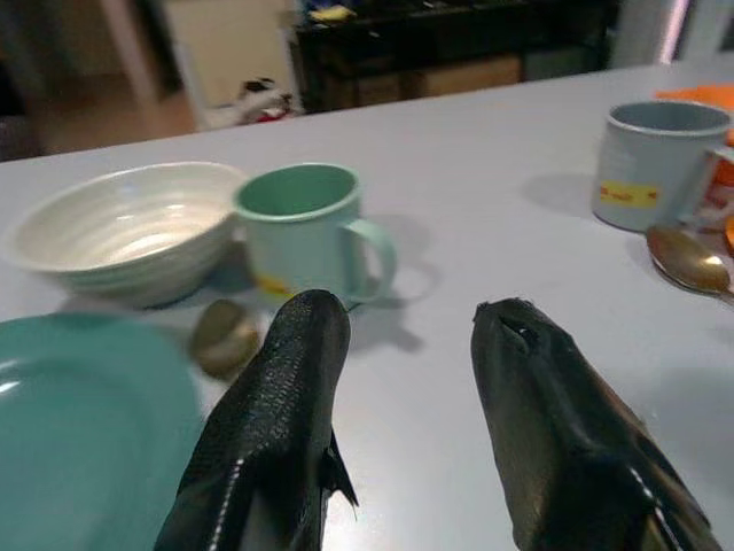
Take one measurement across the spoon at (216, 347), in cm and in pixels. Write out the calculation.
Physical span ≈ 4.8 cm
Edge pixels: (200, 370), (246, 308)
Span in pixels = √((246 - 200)² + (370 - 308)²) = 77 px
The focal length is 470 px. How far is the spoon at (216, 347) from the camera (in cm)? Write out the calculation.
Distance = focal length · physical span / span in pixels = 470 · 4.8 / 77 = 29.3 cm
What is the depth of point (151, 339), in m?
0.25
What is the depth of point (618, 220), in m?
0.36
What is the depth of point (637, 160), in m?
0.33
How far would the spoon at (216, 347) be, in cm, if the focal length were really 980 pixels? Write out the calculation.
Distance = focal length · physical span / span in pixels = 980 · 4.8 / 77 = 61.1 cm
